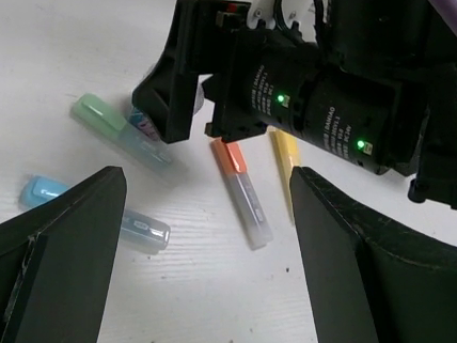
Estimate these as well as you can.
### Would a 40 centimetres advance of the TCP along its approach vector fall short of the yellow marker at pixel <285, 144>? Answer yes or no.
No.

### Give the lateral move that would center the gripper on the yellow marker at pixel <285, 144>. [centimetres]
Right 8.0 centimetres.

